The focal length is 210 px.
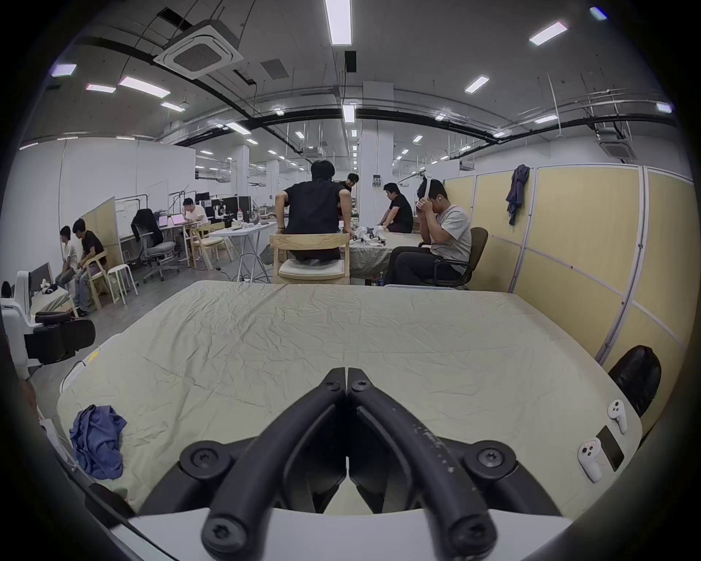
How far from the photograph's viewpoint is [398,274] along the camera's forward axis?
1572 mm

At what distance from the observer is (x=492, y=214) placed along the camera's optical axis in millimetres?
1687

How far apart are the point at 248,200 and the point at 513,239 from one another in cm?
732.8

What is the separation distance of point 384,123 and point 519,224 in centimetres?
596.6

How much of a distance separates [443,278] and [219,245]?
3927 mm

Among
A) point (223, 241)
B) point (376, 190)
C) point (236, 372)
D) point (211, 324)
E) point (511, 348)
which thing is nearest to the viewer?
point (236, 372)

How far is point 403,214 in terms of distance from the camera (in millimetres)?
3033

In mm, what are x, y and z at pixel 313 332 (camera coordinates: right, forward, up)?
(-128, 683, -176)

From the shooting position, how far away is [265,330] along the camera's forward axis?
2.218 ft

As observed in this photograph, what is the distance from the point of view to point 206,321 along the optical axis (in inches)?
27.15

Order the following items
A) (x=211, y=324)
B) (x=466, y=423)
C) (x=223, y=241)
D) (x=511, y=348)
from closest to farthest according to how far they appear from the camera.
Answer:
(x=466, y=423) → (x=511, y=348) → (x=211, y=324) → (x=223, y=241)

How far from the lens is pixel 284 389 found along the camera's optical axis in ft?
1.49

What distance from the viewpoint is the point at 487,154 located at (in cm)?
621.5

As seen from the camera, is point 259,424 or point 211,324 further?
point 211,324

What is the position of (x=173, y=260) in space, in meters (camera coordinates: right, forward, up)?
(-3.539, 3.144, 0.412)

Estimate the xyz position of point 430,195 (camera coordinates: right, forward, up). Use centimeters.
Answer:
(61.2, 143.4, 66.1)

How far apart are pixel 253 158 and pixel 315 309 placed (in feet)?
29.91

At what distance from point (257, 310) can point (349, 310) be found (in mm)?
385

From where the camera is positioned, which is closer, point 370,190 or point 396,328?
point 396,328

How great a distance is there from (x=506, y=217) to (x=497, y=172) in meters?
0.52

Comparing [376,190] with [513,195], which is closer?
[513,195]

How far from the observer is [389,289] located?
40.90 inches

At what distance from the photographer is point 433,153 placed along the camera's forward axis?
6893 mm
